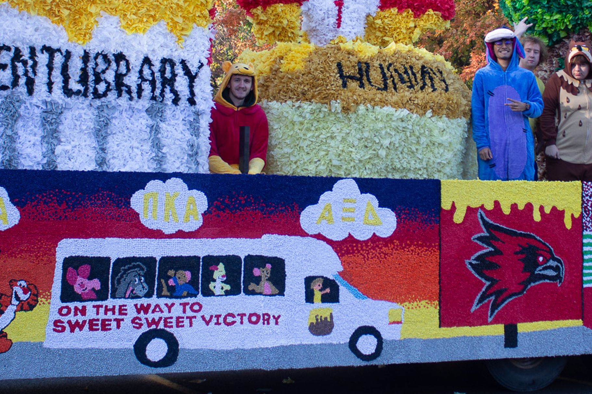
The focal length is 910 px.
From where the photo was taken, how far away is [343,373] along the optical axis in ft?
21.0

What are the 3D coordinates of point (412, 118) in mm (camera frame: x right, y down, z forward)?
(749, -507, 5810)

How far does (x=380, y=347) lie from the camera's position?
5.05 meters

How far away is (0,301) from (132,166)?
1012mm

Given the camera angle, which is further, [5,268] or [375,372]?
[375,372]

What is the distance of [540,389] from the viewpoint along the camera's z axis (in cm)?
570

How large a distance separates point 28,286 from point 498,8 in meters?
9.77

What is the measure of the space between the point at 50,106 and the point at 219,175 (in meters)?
0.97

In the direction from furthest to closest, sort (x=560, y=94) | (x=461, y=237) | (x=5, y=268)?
(x=560, y=94) > (x=461, y=237) > (x=5, y=268)

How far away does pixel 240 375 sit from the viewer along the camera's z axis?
6.22m

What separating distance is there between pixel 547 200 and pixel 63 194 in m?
2.82

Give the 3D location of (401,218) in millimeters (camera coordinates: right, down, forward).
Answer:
(594, 121, 5113)

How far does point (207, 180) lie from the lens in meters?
4.72

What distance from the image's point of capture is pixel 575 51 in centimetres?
621

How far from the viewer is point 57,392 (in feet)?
18.6

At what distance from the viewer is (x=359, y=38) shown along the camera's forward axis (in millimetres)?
6298

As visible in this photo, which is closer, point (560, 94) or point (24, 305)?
point (24, 305)

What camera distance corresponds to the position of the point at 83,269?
4539mm

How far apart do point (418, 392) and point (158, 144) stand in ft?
7.26

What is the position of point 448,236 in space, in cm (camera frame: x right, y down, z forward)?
(88, 23, 525)

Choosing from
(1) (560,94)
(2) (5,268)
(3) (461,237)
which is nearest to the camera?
(2) (5,268)

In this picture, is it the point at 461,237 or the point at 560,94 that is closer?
the point at 461,237

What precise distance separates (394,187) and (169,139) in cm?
128
